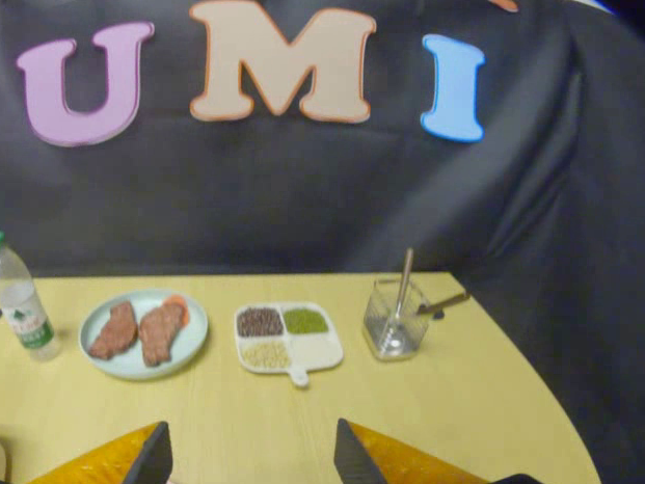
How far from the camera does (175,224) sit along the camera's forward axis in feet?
2.289

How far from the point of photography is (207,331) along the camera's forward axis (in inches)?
18.52

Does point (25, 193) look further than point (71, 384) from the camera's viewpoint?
Yes

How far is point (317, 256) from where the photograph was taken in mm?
810

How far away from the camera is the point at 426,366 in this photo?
1.637 ft

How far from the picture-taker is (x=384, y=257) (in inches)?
33.08

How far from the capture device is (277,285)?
68.5 cm

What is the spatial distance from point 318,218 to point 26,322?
619mm

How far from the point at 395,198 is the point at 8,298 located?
78.1 centimetres

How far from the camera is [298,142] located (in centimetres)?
68.6

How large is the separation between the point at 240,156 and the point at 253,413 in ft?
1.804

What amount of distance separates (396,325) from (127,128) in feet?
2.153

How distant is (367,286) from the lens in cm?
73.2

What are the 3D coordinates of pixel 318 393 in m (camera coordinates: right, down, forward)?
(0.001, 0.232, 0.419)

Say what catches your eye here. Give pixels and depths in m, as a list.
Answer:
- yellow table (254, 428): 0.345 m

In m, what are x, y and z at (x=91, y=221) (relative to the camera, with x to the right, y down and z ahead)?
(-0.508, -0.074, 0.641)

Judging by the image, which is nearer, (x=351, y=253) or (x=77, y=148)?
(x=77, y=148)
